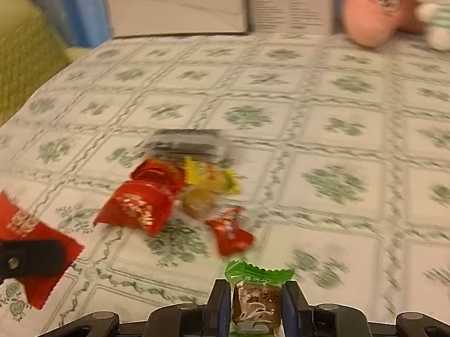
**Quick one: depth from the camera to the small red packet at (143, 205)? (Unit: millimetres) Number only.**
268

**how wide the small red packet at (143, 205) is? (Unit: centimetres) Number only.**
3.7

